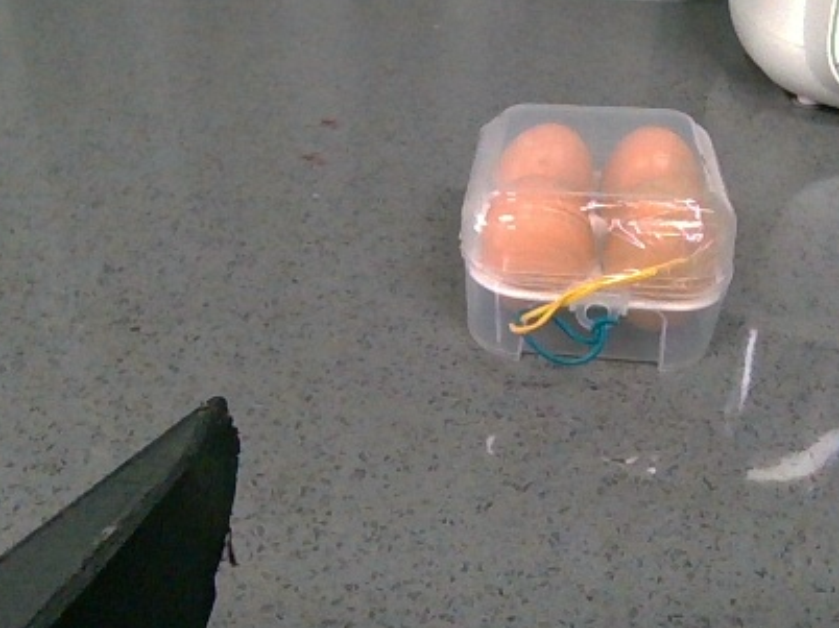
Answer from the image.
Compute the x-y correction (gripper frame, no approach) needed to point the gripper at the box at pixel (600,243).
Right by 2.5 cm, down by 7.3 cm

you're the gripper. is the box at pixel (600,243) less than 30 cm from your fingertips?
Yes

